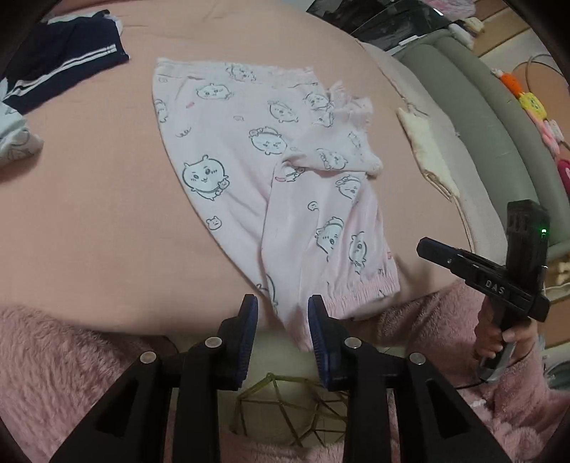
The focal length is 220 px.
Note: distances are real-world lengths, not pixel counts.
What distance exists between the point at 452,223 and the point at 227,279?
53.7 cm

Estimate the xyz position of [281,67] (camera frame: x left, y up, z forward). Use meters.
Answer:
(0.001, 0.278, 0.274)

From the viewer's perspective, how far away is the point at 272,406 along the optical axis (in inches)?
23.42

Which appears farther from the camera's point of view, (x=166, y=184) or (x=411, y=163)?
(x=411, y=163)

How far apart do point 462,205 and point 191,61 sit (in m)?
0.756

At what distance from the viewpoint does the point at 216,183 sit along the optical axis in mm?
169

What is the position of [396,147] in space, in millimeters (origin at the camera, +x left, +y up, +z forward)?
(-224, 180, 361)

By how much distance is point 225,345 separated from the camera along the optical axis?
0.074 meters

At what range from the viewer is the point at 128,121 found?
0.145 meters

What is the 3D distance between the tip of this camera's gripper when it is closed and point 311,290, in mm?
55

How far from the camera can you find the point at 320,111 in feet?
0.893

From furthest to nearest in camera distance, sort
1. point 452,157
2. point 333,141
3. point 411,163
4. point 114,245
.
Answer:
1. point 452,157
2. point 411,163
3. point 333,141
4. point 114,245

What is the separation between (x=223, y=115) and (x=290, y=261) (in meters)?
0.160

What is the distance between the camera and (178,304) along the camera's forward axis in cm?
13.4

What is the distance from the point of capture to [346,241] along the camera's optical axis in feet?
0.698

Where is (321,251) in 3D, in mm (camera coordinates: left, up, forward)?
(-35, -11, 195)

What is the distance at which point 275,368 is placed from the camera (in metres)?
0.638

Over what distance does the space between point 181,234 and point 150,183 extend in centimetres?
5.0

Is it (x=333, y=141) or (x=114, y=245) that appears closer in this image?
(x=114, y=245)

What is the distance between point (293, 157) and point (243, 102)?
91 mm

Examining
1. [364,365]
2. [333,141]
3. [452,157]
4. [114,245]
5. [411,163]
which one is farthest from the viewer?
[452,157]

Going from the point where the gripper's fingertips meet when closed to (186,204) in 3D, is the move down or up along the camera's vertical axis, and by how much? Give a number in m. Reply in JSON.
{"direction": "up", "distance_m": 0.061}

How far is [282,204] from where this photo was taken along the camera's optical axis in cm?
19.0

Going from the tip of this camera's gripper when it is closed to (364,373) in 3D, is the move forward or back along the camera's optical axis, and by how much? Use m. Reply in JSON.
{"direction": "back", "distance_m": 0.072}

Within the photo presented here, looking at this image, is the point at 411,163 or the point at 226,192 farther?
the point at 411,163

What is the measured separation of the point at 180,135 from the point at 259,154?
78mm

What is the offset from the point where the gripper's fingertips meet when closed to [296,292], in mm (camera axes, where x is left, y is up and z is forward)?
(-12, -7, 38)
